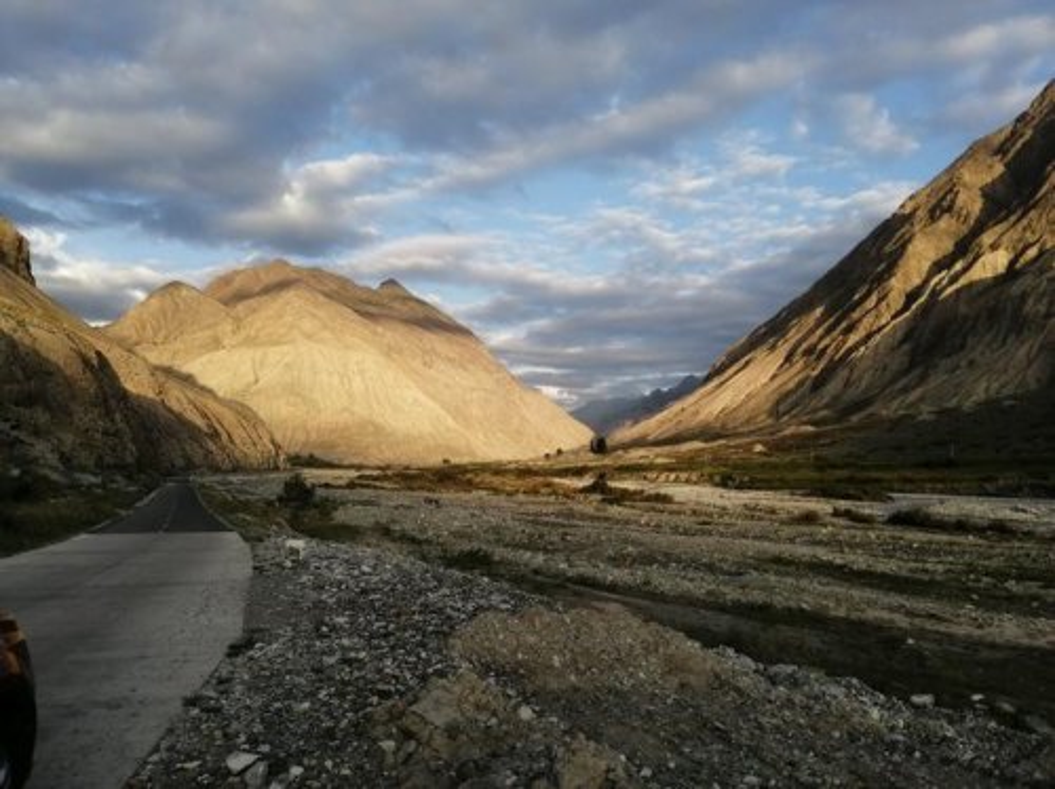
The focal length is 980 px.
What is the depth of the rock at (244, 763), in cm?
998.0
